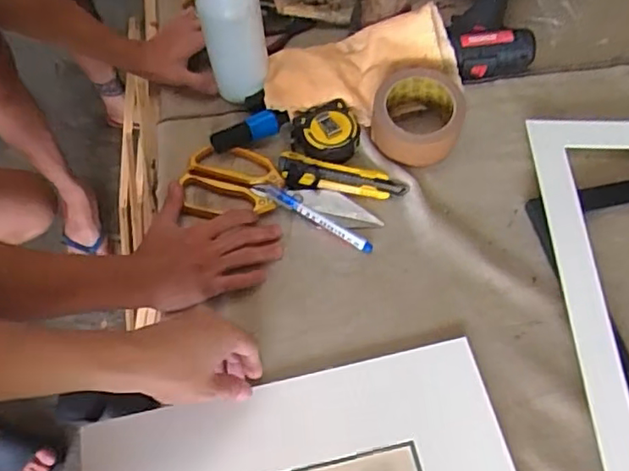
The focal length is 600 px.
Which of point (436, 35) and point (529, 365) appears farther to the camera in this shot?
point (436, 35)

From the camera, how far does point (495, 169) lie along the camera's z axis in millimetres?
681

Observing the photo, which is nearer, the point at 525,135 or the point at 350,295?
the point at 350,295

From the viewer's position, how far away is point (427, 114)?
731mm

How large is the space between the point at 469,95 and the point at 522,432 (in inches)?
15.81

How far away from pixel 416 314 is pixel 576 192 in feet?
0.759

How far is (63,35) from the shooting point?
0.696 meters

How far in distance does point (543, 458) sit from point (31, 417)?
42.39 inches

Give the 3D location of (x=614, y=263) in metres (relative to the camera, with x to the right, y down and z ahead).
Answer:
(0.306, 0.029, 0.613)

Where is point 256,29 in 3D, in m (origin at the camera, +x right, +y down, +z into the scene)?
(-0.064, -0.226, 0.659)

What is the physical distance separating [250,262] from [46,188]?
472 millimetres

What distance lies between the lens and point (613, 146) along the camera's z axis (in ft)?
2.230

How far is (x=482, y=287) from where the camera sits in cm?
61.0

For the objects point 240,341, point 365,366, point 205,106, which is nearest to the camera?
point 240,341

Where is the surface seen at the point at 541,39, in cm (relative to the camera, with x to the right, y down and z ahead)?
(29.2, -25.3, 77.4)

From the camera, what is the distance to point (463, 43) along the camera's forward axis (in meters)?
0.716

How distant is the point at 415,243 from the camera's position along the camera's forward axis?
639mm

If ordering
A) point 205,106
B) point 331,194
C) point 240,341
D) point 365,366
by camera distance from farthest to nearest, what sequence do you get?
point 205,106 > point 331,194 > point 365,366 > point 240,341

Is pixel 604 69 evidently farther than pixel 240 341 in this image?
Yes

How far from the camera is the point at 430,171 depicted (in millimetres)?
694

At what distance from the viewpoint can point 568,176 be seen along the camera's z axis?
66.3 cm

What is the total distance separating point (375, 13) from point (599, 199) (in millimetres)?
336

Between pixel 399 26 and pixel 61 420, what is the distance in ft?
3.469
